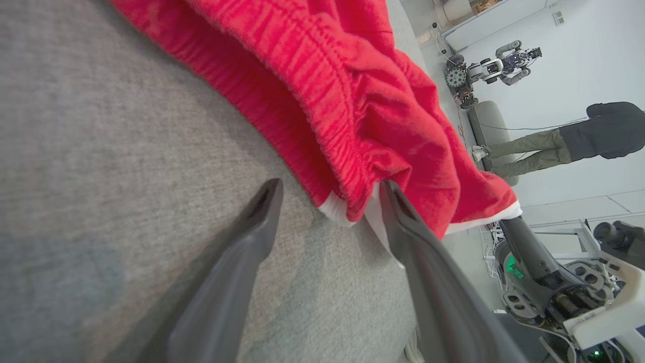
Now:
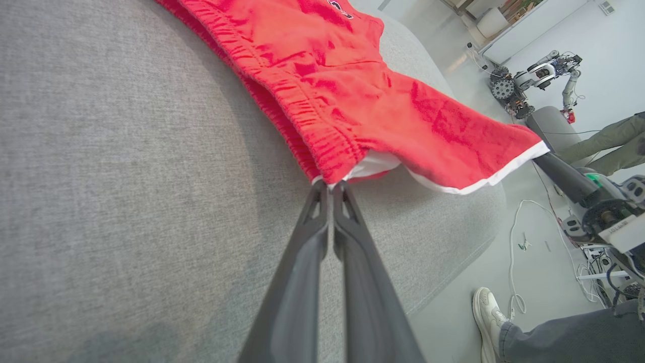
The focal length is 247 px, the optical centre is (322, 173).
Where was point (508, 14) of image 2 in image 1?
[473, 1]
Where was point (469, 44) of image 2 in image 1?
[435, 24]
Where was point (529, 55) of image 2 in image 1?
[484, 48]
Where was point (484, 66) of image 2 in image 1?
[443, 50]
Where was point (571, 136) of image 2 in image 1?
[501, 131]
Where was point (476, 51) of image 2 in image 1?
[439, 33]
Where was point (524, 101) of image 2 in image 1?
[471, 92]
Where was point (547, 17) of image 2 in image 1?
[508, 14]
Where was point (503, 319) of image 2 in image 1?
hidden
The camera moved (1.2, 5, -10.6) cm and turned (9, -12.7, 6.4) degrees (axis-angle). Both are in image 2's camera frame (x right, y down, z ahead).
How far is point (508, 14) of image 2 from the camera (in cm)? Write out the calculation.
Same point in image 1: (473, 1)
Lens distortion: too large to triangulate
Depth ~ 339.0 cm
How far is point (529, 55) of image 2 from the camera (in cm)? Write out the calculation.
Same point in image 1: (484, 48)
Lens distortion: too large to triangulate
Depth ~ 281.7 cm
